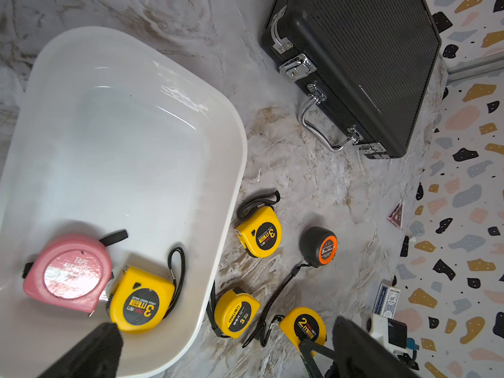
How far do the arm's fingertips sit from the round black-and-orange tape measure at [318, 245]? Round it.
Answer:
Close to 0.28 m.
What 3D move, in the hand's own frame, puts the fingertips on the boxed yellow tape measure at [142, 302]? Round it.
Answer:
The fingertips will meet the boxed yellow tape measure at [142, 302] after a gripper-frame move of 0.09 m to the left, 0.09 m down and 0.10 m forward.
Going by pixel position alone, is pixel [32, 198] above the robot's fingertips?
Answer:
Yes.
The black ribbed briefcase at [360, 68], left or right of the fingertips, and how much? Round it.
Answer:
Roughly 0.17 m to the right for the black ribbed briefcase at [360, 68].
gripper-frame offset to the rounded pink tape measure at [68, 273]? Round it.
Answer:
The TCP reaches the rounded pink tape measure at [68, 273] after a tool-frame translation of 0.14 m to the left, 0.05 m down and 0.08 m forward.
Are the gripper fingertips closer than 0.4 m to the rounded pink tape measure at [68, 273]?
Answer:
yes
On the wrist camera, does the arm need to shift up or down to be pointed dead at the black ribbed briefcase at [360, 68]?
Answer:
Camera frame says up.
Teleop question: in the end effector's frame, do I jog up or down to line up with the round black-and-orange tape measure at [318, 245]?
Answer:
For pointing at the round black-and-orange tape measure at [318, 245], the required vertical shift in the gripper frame is down.
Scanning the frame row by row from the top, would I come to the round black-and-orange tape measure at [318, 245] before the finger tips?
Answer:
Yes.
